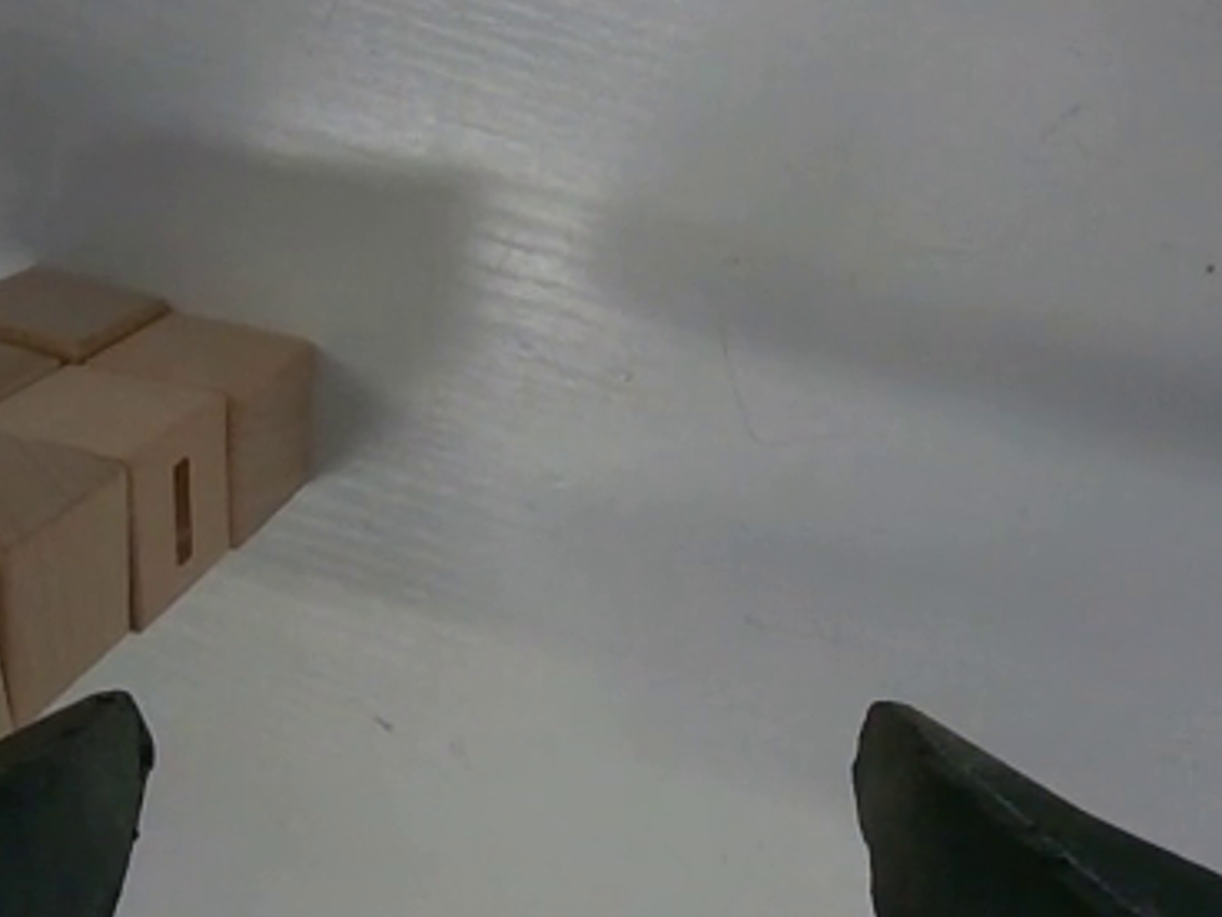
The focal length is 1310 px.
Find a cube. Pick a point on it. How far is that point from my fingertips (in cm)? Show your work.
Where the fingertips would meet: pixel (494, 727), depth ~ 14.9 cm
Cube: pixel (260, 370), depth ~ 22.5 cm
Forward = object depth - fingertip depth = 22.5 - 14.9 = 7.6 cm
Right of the fingertips ~ -4.3 cm
Down from the fingertips ~ -5.2 cm
Straight-line distance = sqrt(forward**2 + right**2 + down**2) = sqrt(7.6**2 + (-4.3)**2 + (-5.2)**2) = 10.2 cm
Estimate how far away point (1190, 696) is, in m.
0.223
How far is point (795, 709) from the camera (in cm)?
24.6
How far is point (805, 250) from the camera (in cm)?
20.7
